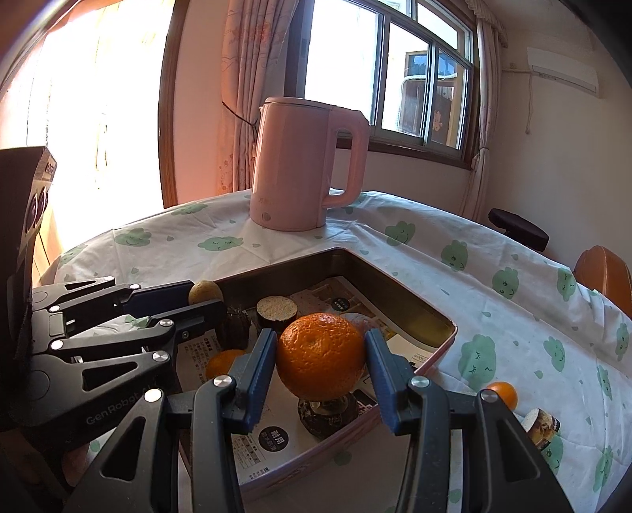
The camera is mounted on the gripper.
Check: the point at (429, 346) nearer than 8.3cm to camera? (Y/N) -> N
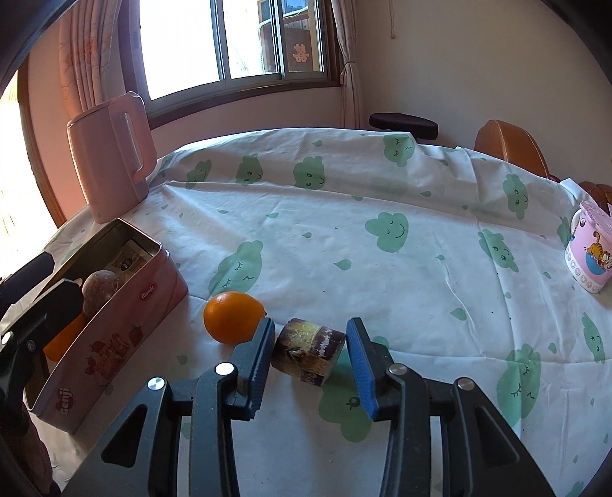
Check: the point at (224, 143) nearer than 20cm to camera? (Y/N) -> N
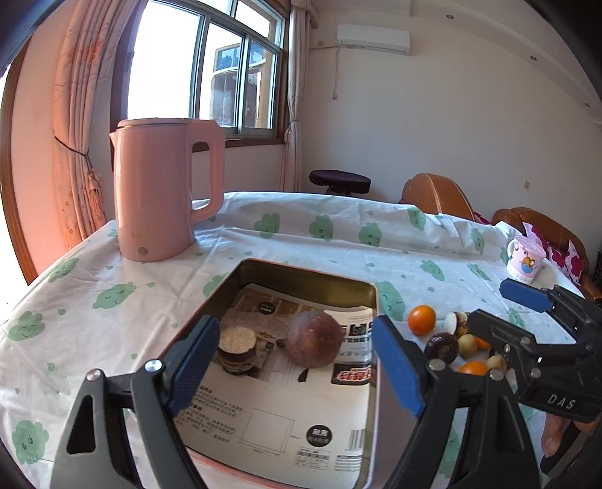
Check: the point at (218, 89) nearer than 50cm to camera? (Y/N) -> N
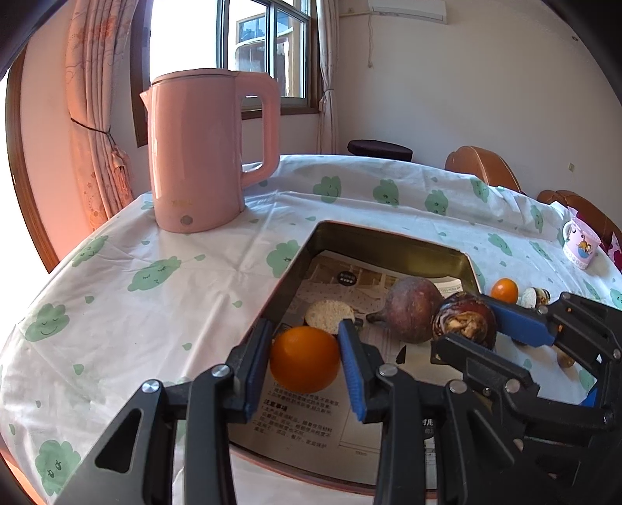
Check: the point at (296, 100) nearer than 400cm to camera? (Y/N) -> Y
